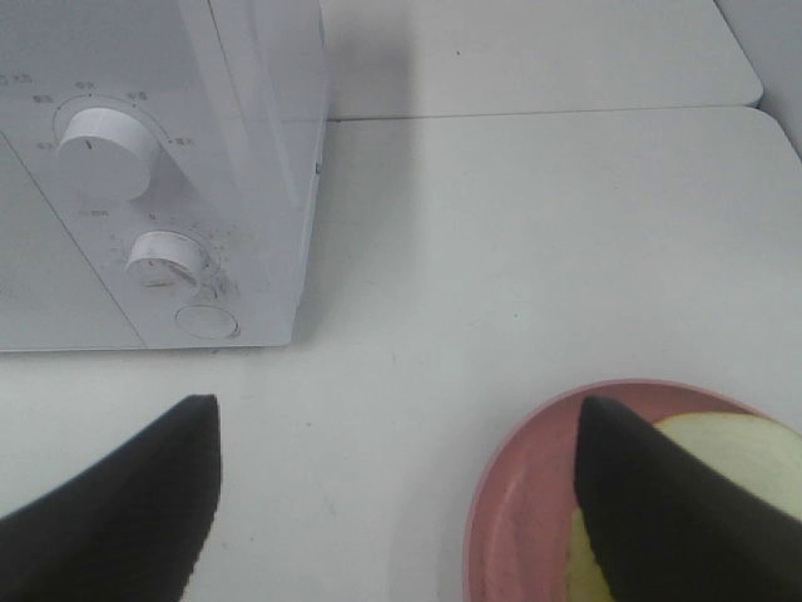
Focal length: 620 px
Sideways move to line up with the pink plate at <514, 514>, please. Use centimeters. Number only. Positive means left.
-6.4
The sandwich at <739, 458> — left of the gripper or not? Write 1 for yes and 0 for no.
0
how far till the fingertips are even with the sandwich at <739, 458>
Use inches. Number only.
5.8
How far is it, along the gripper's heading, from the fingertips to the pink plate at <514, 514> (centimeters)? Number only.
16.5
